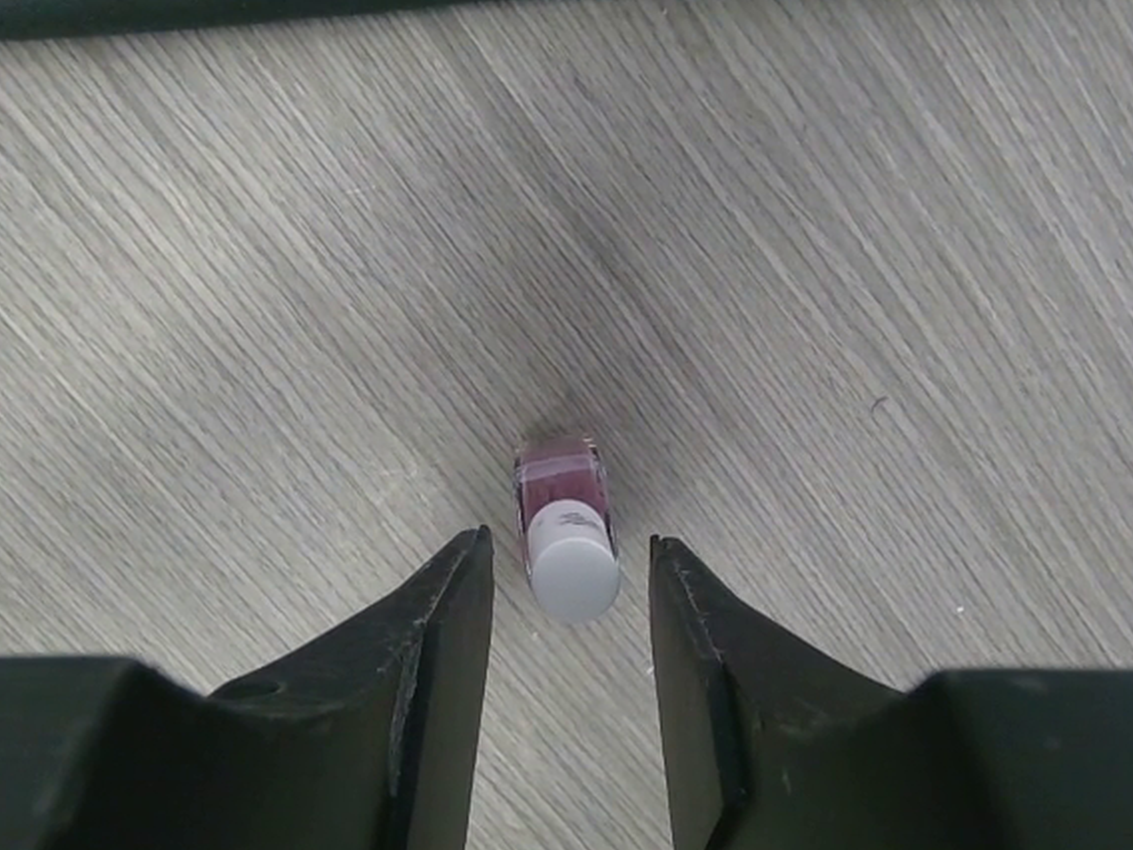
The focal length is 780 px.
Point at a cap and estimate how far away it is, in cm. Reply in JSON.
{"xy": [573, 571], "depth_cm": 13.3}
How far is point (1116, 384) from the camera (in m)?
0.201
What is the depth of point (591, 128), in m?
0.183
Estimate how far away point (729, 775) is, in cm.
6.7
